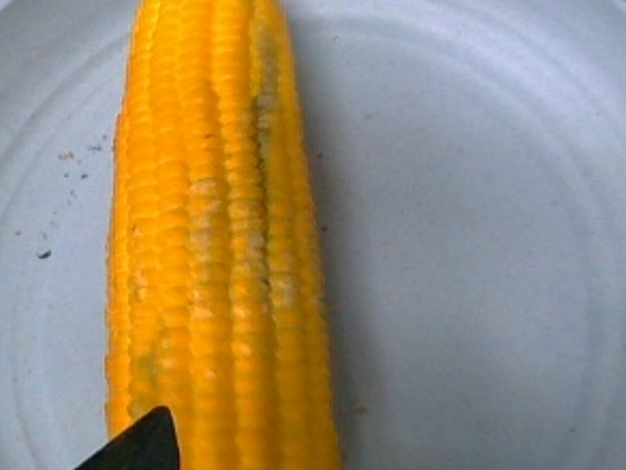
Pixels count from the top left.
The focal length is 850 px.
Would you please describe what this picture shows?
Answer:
A yellow ear of corn with some greyish discoloured patches lies on a pale grey, plate-like surface with a few dark specks, and a dark tip pokes in at the bottom edge.
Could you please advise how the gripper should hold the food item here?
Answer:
Gently, across its narrow width.
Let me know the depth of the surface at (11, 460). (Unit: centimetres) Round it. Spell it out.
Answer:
Twenty-two centimetres
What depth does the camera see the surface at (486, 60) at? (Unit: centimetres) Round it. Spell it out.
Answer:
Twenty-three centimetres
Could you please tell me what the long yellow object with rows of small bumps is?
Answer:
An ear of corn.
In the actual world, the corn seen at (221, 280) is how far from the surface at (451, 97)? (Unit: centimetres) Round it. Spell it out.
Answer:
Nine centimetres
